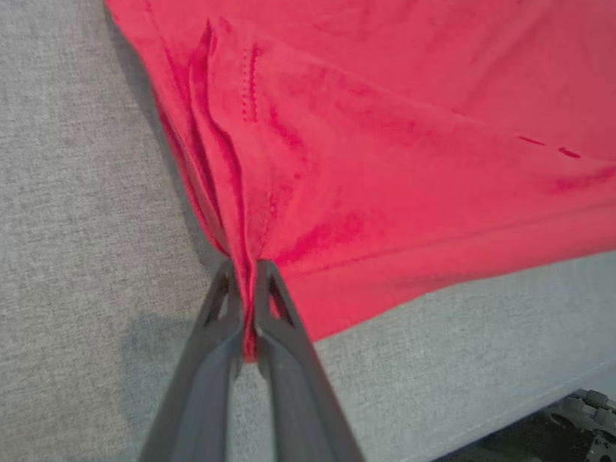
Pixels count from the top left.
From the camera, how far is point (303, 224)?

14.7 centimetres

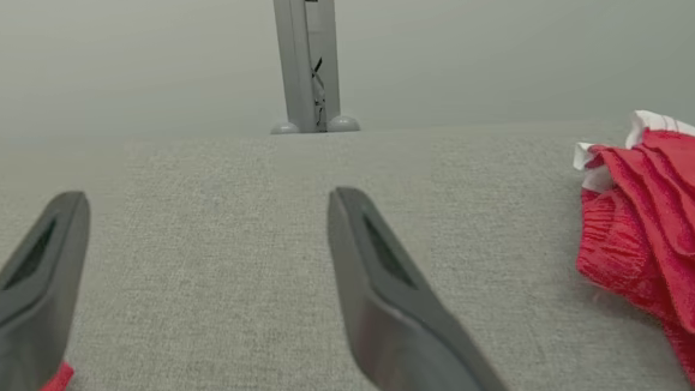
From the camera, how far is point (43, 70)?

66.9 centimetres

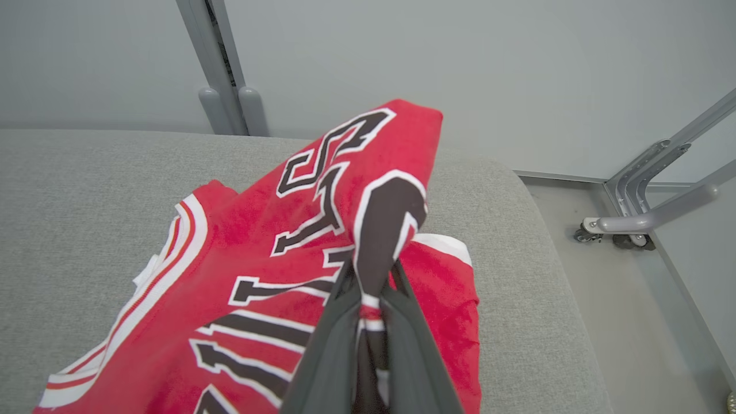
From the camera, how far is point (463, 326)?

20.9 centimetres

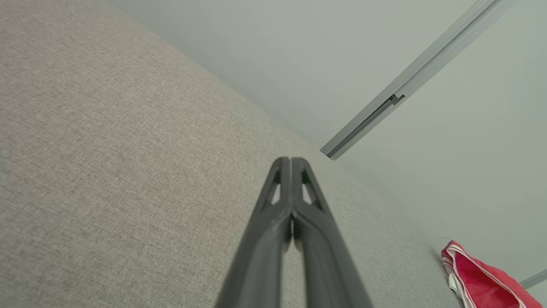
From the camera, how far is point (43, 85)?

21.7 centimetres

